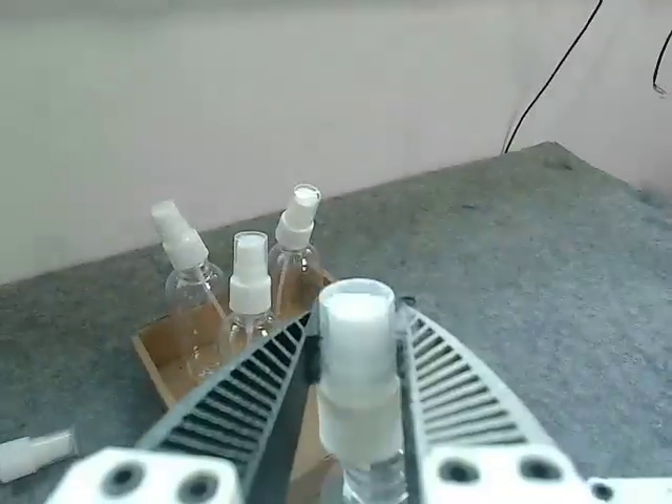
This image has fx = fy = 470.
Input: Along the viewing direction, how far away is the point at (165, 452) (cm)? Roughly is fine.
Output: 8 cm
Input: In terms of distance to the camera, which is greater: the point at (270, 158) or the point at (657, 35)?
Output: the point at (657, 35)
Input: What's the range from the camera to the point at (40, 423) (cm)? Roughly is fine.
Output: 32 cm
Input: Estimate depth: the point at (165, 127). I need it in cm. Roughly is fine.
Output: 42 cm
Input: Is the point at (424, 154) farther from the camera than the point at (196, 44)? (yes/no)
Output: yes
Input: In three-dimensional space, how far apart are the point at (196, 44) and the point at (657, 35) (cm)? Roughly is fine.
Output: 68 cm
